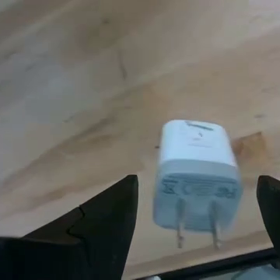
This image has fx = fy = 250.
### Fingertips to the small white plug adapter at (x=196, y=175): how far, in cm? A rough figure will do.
Roughly 2 cm.

